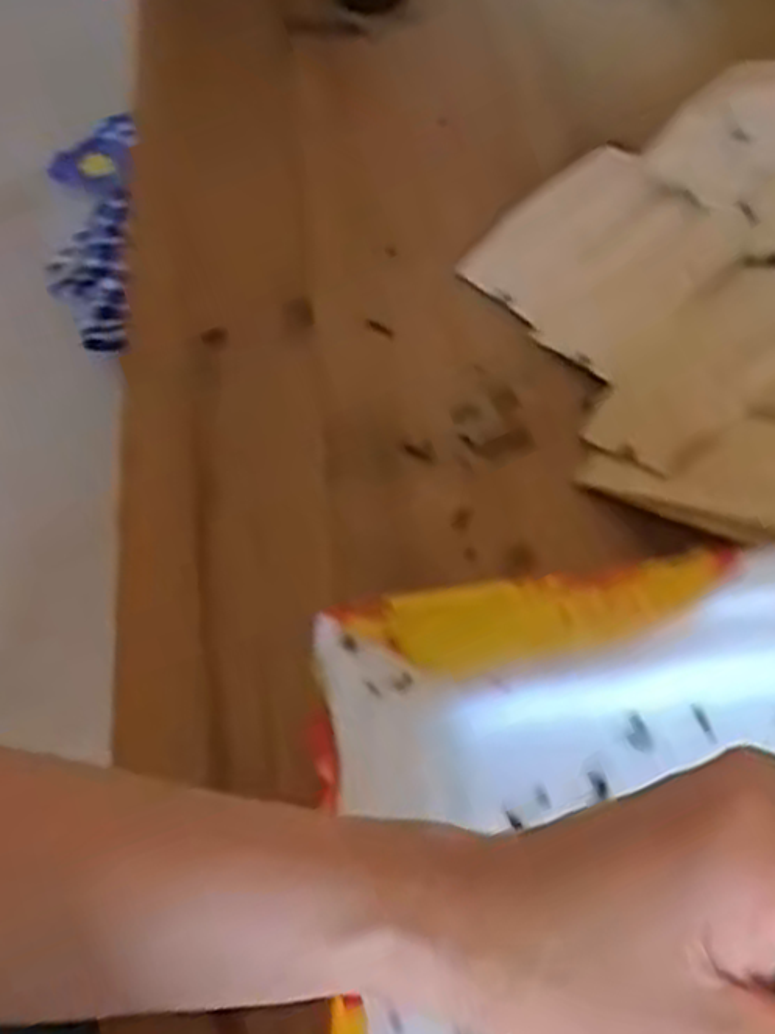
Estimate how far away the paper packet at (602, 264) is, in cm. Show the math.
Edges: (573, 362), (736, 209)
Physical size: about 10.3 cm
Size in pixels = sqrt((736 - 573)^2 + (362 - 209)^2) = 224 px
Focal length: about 1100 px
Distance from the camera = focal length * physical size / size in pixels = 1100 * 10.3 / 224 = 50.6 cm
